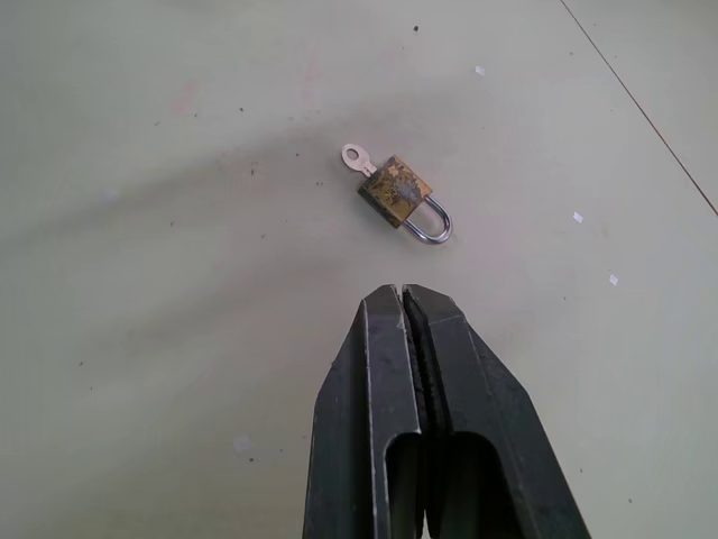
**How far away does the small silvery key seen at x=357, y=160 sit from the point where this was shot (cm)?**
18.3 cm

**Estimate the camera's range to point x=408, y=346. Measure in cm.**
7.1 cm

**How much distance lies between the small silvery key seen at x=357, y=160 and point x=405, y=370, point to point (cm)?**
13.1 cm

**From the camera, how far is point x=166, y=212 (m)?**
0.151 m

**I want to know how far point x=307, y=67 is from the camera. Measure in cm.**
19.2 cm

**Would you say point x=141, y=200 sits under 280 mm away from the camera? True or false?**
true

